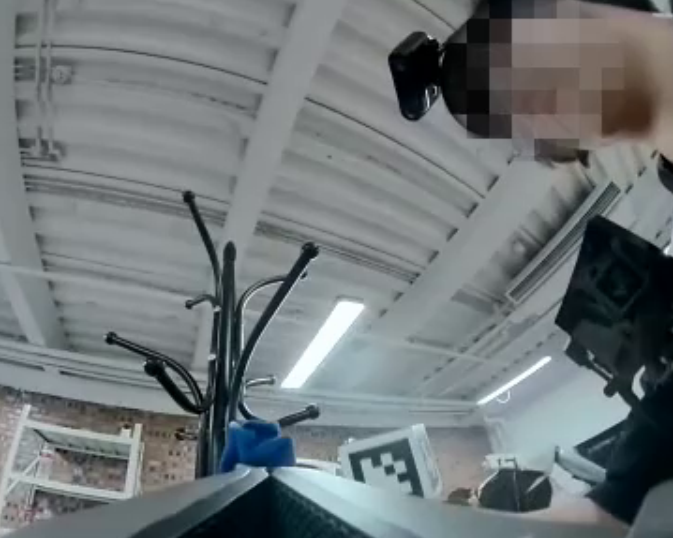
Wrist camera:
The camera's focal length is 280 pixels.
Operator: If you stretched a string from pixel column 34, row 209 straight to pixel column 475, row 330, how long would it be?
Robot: about 14.5 ft
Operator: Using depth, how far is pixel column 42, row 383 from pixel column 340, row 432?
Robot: about 11.5 ft
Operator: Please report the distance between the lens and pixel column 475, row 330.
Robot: about 11.0 ft
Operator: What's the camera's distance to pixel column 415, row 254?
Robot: about 8.1 ft
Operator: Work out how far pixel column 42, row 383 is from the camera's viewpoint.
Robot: about 5.5 ft
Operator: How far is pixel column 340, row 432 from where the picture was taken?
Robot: about 10.5 ft
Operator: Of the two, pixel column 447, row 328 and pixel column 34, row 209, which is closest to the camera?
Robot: pixel column 34, row 209
